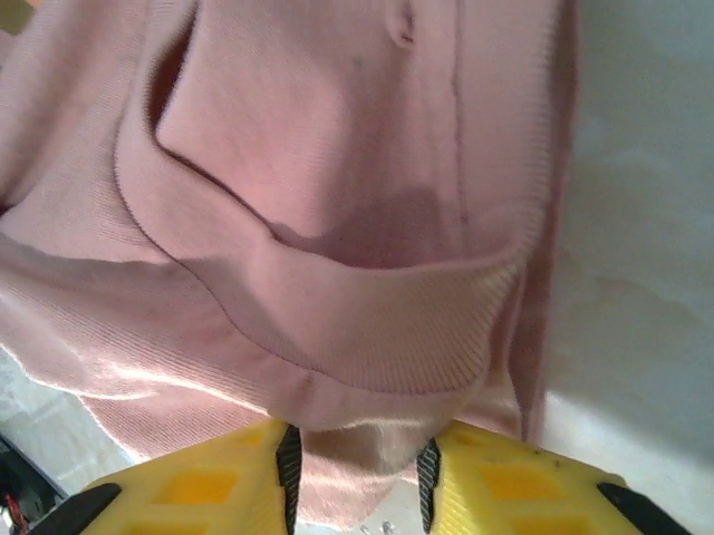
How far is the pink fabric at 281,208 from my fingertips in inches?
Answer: 2 inches
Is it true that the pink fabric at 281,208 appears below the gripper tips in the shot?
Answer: no
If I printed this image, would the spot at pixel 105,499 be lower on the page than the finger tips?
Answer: yes
